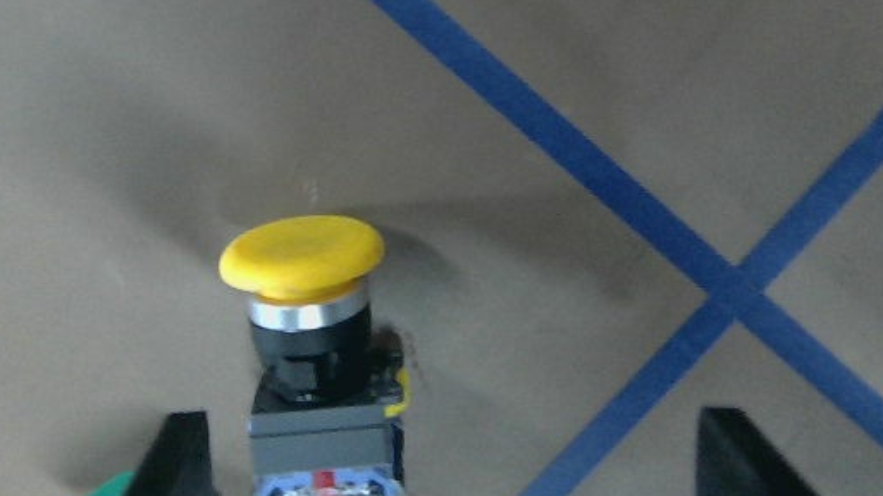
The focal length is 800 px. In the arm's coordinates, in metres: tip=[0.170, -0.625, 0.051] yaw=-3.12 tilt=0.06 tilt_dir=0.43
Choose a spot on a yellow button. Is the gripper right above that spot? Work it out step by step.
Yellow button: at (296, 260)
Going straight down, the gripper lands at: (452, 326)
Error right in the image ~ -0.037 m
Error up in the image ~ 0.024 m
Image right, in the arm's axes = (cos(yaw), sin(yaw)) = (cos(-3.12), sin(-3.12)) = (-1.000, -0.022)
Image up, in the arm's axes = (-sin(yaw), cos(yaw)) = (0.022, -1.000)
Move = error right * image right + error up * image up = -0.037 * (-1.000, -0.022) + 0.024 * (0.022, -1.000) = (0.038, -0.023) m
Goal = tip + move = (0.170, -0.625) + (0.038, -0.023) = (0.208, -0.648) m
Distance to move = sqrt(0.038**2 + (-0.023)**2) = 0.044 m
Lined up (within 0.02 m)? 0.044 >= 0.02, so no
